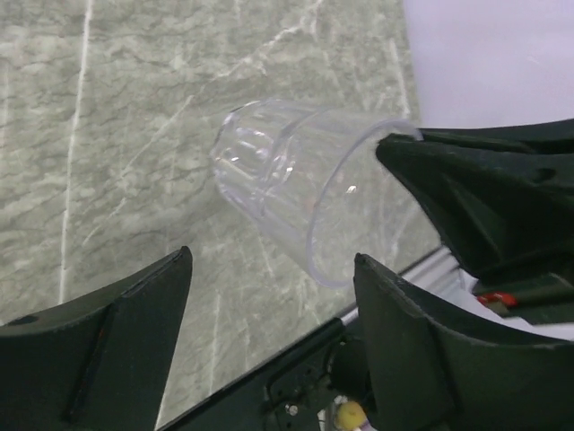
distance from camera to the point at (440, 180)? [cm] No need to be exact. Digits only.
16
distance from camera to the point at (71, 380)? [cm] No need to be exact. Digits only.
7
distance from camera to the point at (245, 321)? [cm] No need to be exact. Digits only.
34
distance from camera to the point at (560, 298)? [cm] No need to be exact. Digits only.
13
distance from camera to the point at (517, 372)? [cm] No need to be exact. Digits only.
5
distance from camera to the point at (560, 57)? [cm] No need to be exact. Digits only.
39
